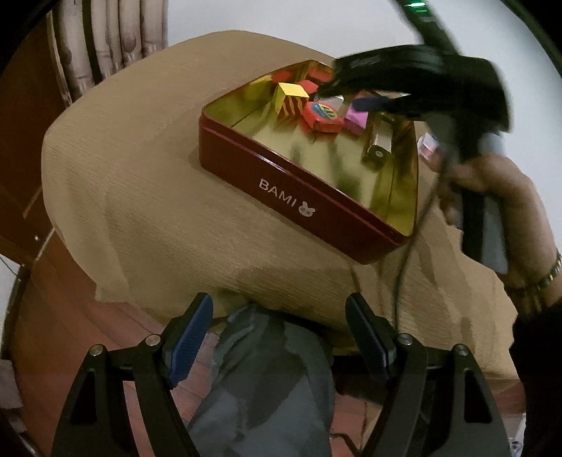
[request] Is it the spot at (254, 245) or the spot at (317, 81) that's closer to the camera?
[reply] the spot at (254, 245)
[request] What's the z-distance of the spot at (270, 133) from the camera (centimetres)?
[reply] around 24.0 centimeters
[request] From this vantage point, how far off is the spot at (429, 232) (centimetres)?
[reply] around 24.2 centimeters
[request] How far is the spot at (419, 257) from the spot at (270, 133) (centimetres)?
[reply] around 23.8 centimeters
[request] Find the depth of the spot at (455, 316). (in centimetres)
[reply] around 20.9 centimeters
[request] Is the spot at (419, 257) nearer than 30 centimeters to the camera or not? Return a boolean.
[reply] true
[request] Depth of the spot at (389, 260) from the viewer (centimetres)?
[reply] around 21.3 centimeters
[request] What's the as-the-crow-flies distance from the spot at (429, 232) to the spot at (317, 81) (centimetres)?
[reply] around 28.2 centimeters
